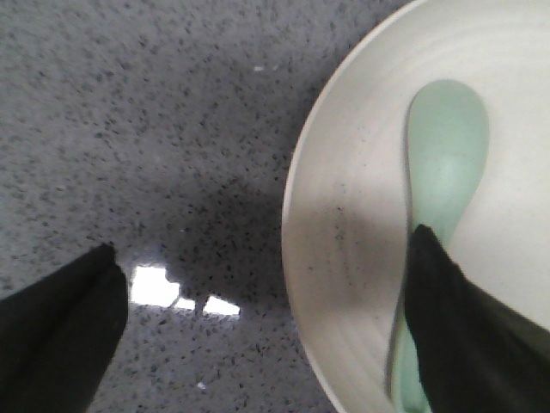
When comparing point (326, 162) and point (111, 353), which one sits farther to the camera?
point (326, 162)

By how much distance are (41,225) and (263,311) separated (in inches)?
4.36

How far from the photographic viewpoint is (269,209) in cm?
19.9

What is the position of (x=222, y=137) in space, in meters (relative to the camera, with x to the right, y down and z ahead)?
(-0.026, -0.024, 0.201)

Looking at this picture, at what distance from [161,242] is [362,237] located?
9.4 cm

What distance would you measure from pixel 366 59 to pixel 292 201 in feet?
0.224

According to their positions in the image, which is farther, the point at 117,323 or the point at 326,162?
the point at 326,162

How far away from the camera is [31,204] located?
0.652 feet

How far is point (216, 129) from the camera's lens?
201 mm

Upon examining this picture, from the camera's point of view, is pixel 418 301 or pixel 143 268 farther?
pixel 143 268

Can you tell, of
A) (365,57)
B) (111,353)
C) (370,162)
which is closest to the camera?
(111,353)

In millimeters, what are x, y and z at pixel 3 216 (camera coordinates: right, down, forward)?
(-127, 14, 198)

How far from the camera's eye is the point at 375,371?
187 millimetres

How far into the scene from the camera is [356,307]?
0.195 meters

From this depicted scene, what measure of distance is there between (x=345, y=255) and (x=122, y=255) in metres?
0.104

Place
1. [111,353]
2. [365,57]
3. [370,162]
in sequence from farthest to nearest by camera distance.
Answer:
[370,162] > [365,57] > [111,353]

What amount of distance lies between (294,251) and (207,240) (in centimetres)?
4.4

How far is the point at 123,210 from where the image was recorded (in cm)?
19.9

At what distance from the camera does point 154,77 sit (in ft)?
0.666

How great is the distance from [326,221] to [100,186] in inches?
4.25

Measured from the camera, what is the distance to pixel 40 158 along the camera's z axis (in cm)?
20.0

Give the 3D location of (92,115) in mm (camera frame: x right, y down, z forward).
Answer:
(-87, -34, 202)

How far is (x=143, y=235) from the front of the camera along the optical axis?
0.198 metres
